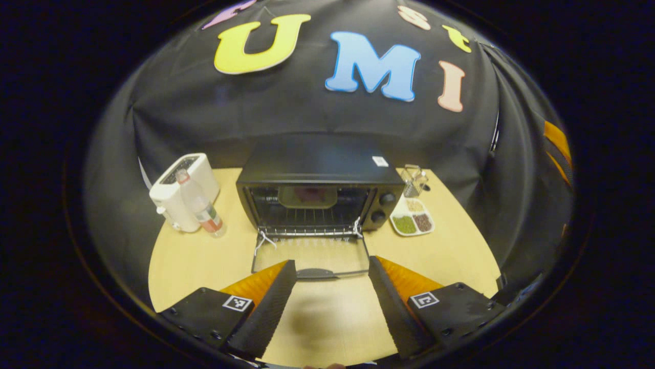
Work out which of point column 385, row 246 and point column 217, row 147 is closer to the camera. Answer: Should be point column 385, row 246.
Could you estimate how far point column 357, row 231 is from the camera? I need it in mm. Answer: That's 401 mm.
distance point column 357, row 231 and point column 300, row 109
I need it in mm. Answer: Close to 476 mm.
